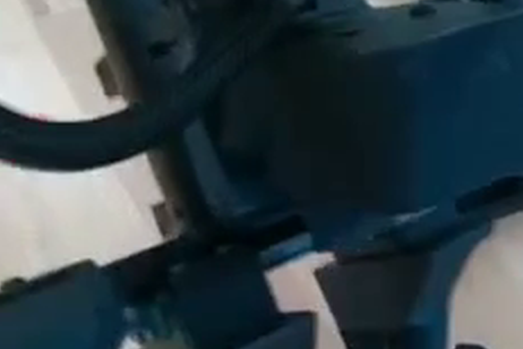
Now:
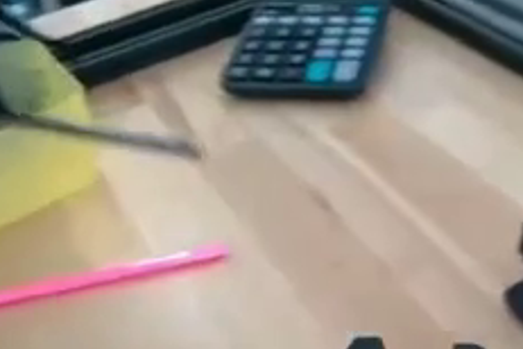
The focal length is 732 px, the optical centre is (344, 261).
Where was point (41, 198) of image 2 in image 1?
out of view
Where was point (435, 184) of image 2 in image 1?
hidden
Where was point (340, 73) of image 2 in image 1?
out of view
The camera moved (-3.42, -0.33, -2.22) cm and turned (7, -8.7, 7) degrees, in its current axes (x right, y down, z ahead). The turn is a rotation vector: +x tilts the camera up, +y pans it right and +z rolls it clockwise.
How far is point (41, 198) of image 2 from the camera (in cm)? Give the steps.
In image 1: out of view, so can't triangulate
Depth by eye ≈ 50.3 cm
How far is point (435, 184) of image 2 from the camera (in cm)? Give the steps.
In image 1: hidden, so can't triangulate
Depth by eye ≈ 48.4 cm
